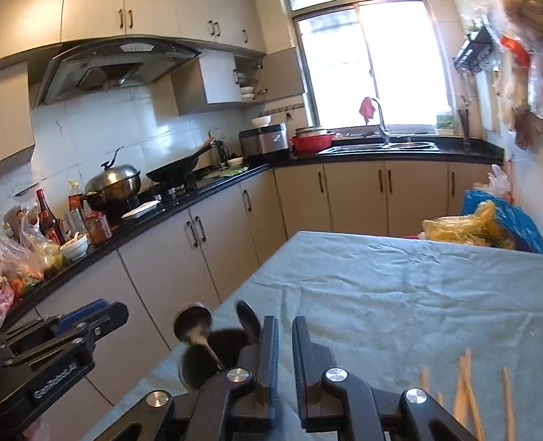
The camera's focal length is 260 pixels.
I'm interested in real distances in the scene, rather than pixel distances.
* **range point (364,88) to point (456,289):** 1.92 m
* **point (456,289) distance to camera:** 0.33 m
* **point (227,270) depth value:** 1.37 m
